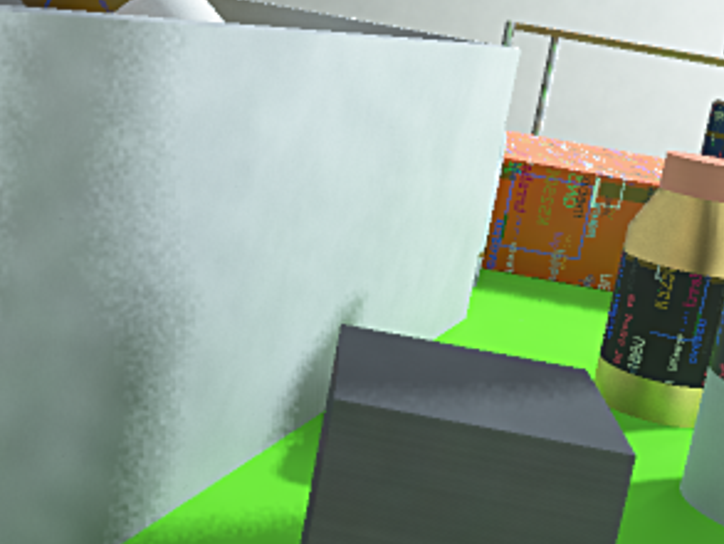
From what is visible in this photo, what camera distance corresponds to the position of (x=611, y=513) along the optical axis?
0.255 metres

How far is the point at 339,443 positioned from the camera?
0.252 metres

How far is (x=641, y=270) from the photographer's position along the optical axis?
0.482m

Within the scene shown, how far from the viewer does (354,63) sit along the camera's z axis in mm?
372

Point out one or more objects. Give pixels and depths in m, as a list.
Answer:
- cube (458, 527): 0.255 m

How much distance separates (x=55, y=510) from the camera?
0.268 meters

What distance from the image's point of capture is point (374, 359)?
0.924 feet

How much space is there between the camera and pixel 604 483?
253 millimetres
